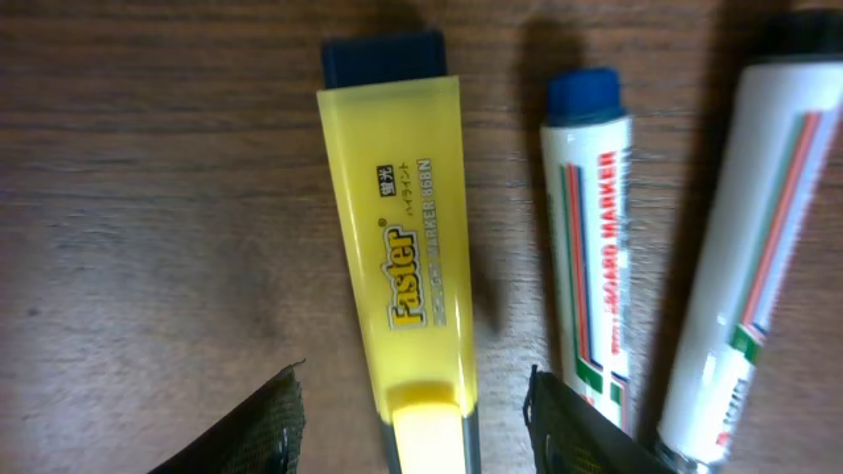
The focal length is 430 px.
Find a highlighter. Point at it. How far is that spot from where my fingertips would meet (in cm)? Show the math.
Where the fingertips would meet: at (416, 392), depth ≈ 9.5 cm
Highlighter: at (387, 98), depth ≈ 7.5 cm
Forward = object depth - fingertip depth = 7.5 - 9.5 = -2.0 cm
Right of the fingertips ≈ -0.5 cm
Down from the fingertips ≈ -5.9 cm
Distance = √(forward² + right² + down²) = √((-2.0)² + (-0.5)² + (-5.9)²) = 6.2 cm
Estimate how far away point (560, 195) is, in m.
0.084
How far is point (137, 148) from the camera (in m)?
0.091
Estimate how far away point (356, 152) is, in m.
0.077
